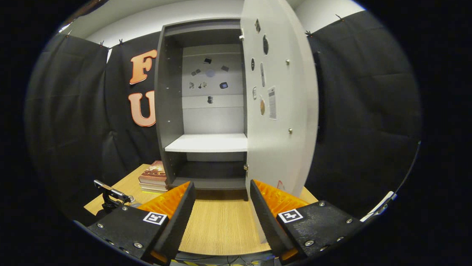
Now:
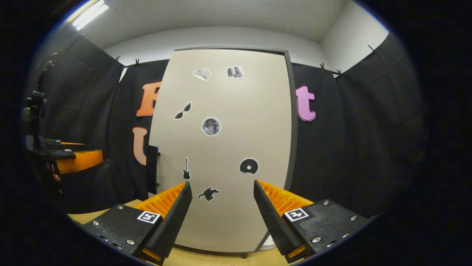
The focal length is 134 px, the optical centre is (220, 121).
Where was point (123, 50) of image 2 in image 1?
[106, 35]
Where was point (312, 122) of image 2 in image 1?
hidden
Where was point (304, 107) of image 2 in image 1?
hidden
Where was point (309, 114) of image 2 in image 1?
hidden
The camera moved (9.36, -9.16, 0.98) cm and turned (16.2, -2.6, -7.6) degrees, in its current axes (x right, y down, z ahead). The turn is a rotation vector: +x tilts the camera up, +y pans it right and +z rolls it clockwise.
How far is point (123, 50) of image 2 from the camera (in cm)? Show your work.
Match in image 1: (106, 35)
Lens distortion: too large to triangulate
Depth ≈ 126.7 cm
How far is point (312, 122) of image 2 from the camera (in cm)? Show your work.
Match in image 1: hidden, so can't triangulate
Depth ≈ 80.0 cm
